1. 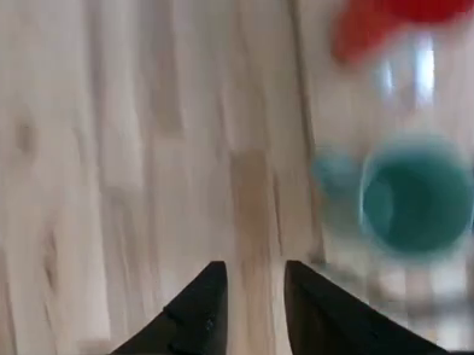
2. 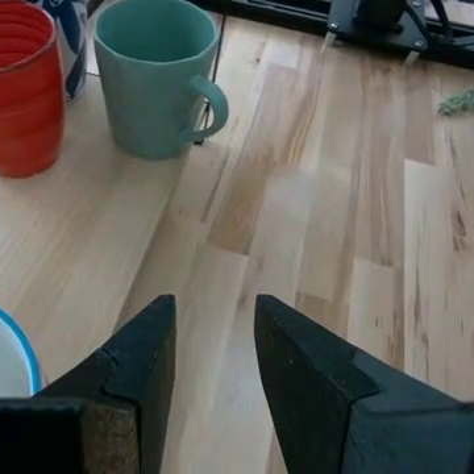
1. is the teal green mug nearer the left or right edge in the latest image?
left
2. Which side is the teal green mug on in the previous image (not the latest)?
right
